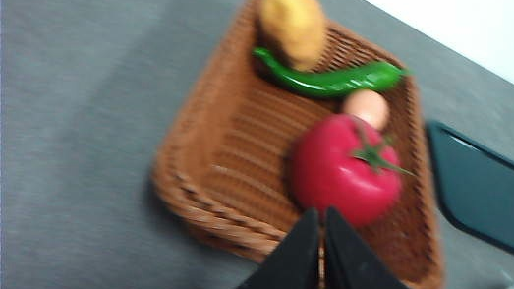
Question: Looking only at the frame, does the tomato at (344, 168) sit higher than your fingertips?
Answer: Yes

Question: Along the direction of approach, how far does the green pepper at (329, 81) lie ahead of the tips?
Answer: 31.7cm

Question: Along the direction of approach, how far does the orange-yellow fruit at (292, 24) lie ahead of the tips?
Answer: 28.2cm

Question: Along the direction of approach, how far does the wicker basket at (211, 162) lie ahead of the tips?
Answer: 18.8cm

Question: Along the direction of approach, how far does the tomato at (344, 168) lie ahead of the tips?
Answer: 16.3cm

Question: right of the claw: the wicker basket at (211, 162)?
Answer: No

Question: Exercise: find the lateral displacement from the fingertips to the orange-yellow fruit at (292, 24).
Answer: Left: 2.7cm

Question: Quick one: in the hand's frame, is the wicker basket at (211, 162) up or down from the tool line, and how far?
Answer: Down: 7.7cm

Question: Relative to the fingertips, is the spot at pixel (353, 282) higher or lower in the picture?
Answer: Lower

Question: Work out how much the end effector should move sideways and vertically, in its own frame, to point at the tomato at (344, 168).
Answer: Right: 1.4cm, down: 6.9cm

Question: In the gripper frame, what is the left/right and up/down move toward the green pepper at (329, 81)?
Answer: Right: 0.7cm, down: 5.2cm

